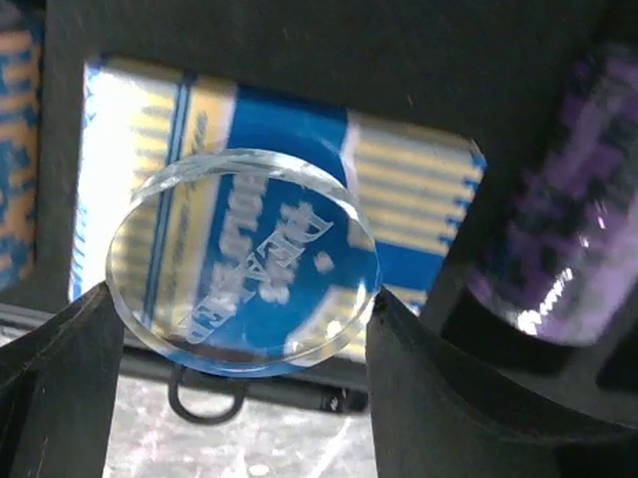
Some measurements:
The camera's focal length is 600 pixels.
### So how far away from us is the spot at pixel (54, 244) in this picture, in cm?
15.3

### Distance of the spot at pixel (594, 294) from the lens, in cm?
14.9

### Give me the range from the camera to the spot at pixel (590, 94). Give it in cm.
13.2

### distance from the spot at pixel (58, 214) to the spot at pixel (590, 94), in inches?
5.0

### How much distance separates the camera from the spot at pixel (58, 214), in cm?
14.7

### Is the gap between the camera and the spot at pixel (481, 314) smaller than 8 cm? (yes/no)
no

